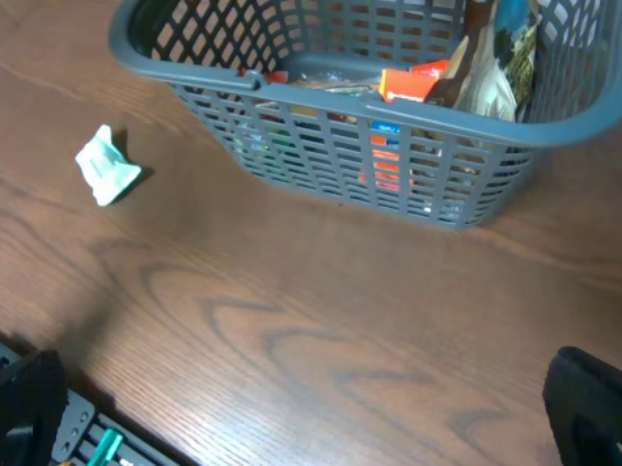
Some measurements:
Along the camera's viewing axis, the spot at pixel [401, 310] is 518mm out.
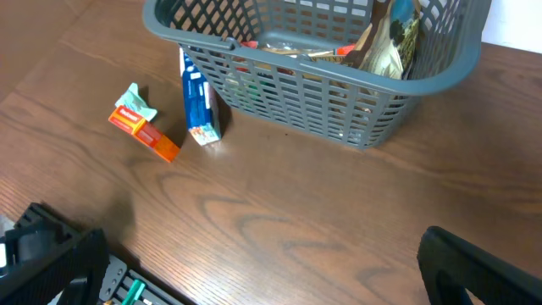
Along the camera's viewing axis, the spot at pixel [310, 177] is 543mm out.
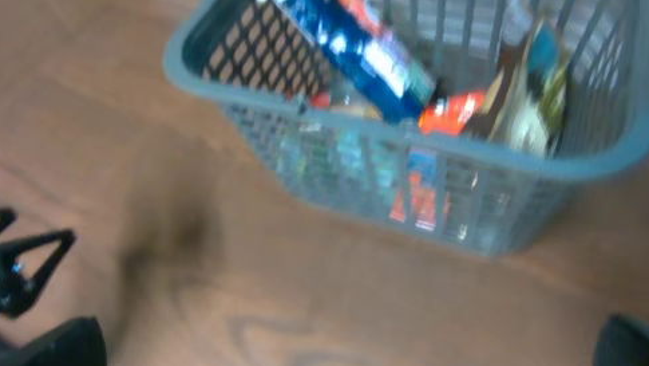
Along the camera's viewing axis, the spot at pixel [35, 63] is 935mm out.
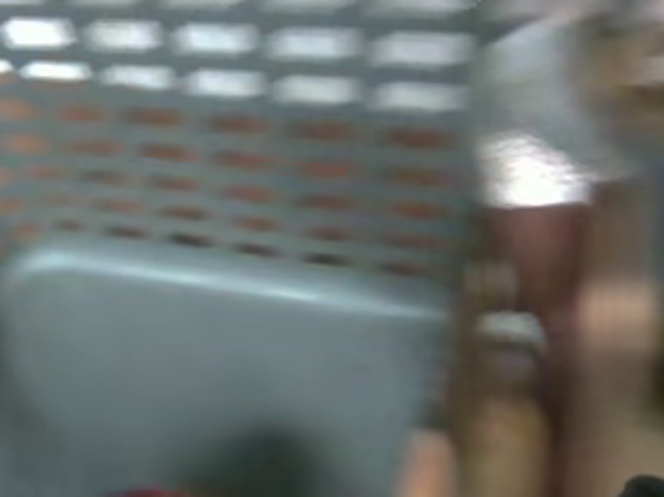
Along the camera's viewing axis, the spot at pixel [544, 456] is 179mm out.
